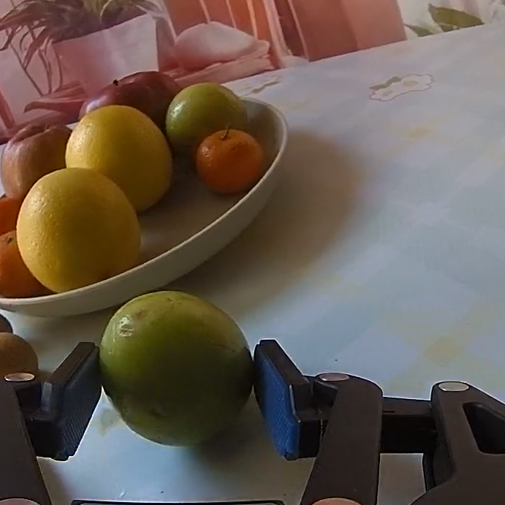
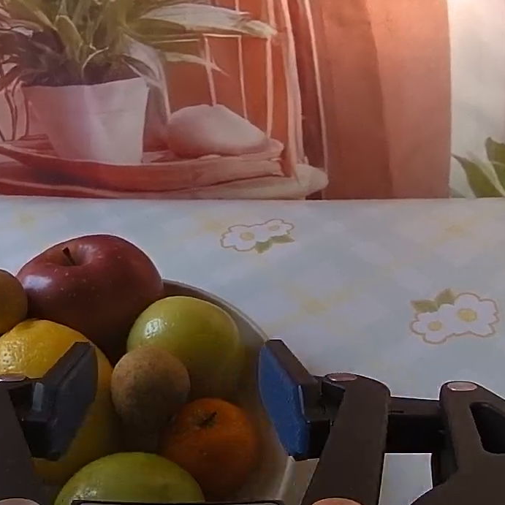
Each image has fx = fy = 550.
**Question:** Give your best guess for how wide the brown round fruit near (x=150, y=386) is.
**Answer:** I'd estimate 1.1 in.

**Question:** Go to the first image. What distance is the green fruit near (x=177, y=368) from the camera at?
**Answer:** About 5.0 in.

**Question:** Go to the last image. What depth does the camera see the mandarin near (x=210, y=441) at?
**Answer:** The depth is 6.9 in.

